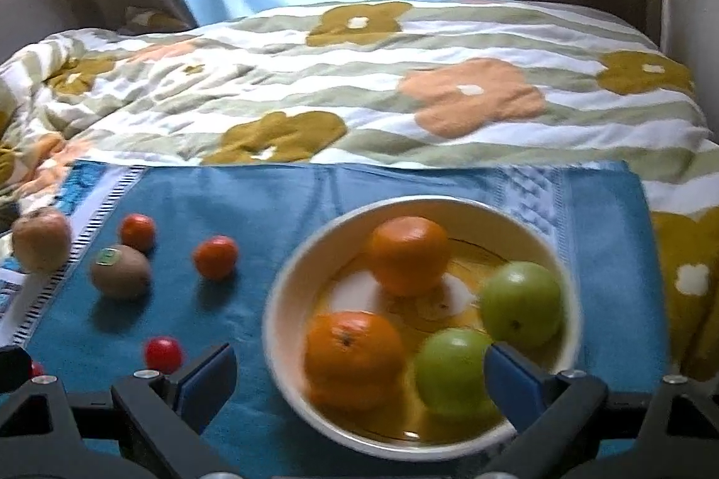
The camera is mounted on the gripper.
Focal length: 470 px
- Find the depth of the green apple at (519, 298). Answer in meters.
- 0.263 meters
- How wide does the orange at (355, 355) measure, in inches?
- 2.3 inches
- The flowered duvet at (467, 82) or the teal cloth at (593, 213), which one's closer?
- the teal cloth
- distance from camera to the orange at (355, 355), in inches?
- 9.9 inches
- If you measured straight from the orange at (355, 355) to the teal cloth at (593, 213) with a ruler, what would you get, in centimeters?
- 23.8 centimeters
